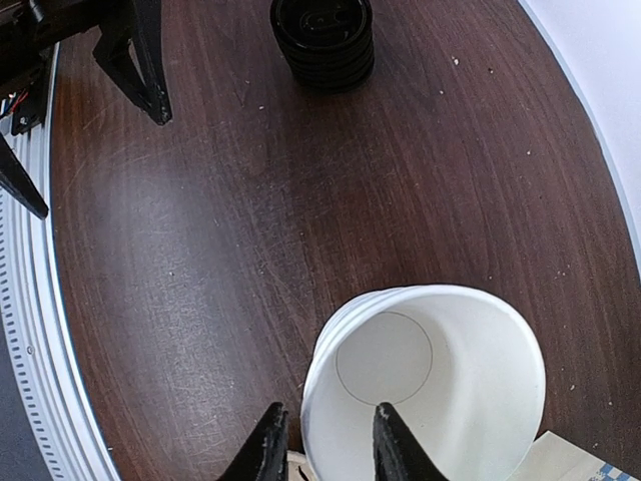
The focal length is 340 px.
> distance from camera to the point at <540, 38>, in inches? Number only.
14.3
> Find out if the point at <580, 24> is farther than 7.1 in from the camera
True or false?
true
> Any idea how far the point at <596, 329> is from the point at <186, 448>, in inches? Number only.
19.1
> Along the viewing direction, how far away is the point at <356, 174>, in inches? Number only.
13.0
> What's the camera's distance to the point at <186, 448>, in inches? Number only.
11.4
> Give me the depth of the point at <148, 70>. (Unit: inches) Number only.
5.8
